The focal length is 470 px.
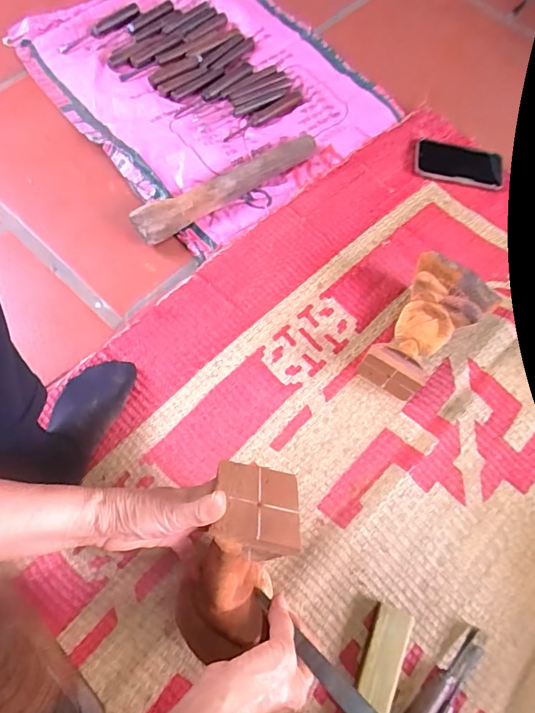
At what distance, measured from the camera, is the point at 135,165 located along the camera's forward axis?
2.395ft

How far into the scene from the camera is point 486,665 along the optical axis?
51.0cm

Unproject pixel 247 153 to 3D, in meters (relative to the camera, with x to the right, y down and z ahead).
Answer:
(-0.033, -0.326, 0.752)

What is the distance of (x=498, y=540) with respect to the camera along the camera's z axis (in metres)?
0.563

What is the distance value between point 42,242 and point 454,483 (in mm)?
671

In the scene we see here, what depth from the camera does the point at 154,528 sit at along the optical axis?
374 mm

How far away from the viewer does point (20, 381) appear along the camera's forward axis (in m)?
0.440

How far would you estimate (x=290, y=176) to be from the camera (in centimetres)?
75.3

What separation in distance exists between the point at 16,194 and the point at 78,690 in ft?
2.238

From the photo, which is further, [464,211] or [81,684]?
[464,211]

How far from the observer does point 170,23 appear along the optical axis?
33.67 inches

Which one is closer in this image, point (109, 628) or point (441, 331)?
point (109, 628)

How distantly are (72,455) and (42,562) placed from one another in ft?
0.418

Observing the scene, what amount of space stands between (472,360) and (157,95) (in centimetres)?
67.9

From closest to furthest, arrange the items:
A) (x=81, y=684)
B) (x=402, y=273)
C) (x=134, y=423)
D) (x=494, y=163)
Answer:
(x=81, y=684)
(x=134, y=423)
(x=402, y=273)
(x=494, y=163)

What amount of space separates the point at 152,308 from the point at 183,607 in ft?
1.248

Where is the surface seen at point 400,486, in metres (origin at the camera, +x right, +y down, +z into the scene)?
(0.165, 0.160, 0.578)

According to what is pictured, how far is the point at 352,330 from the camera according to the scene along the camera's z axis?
657 mm

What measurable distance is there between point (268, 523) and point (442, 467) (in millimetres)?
303

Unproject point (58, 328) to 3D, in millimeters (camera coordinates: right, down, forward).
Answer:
(-292, -39, 655)

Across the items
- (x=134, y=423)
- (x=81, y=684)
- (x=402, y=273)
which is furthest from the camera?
(x=402, y=273)

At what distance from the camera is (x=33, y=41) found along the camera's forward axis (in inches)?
32.70
